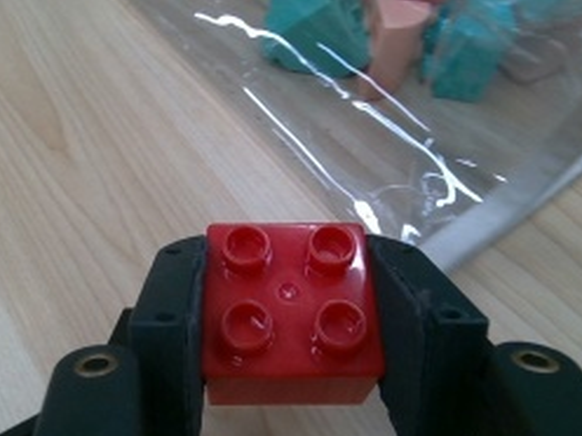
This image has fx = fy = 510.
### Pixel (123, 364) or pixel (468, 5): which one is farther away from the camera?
pixel (468, 5)

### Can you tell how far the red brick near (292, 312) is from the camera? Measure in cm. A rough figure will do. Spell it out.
nine centimetres

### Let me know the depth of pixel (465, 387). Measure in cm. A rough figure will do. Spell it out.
seven centimetres

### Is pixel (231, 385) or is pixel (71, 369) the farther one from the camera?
pixel (231, 385)

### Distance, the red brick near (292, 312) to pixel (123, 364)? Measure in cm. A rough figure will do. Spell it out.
three centimetres

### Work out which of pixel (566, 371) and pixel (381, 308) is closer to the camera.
pixel (566, 371)

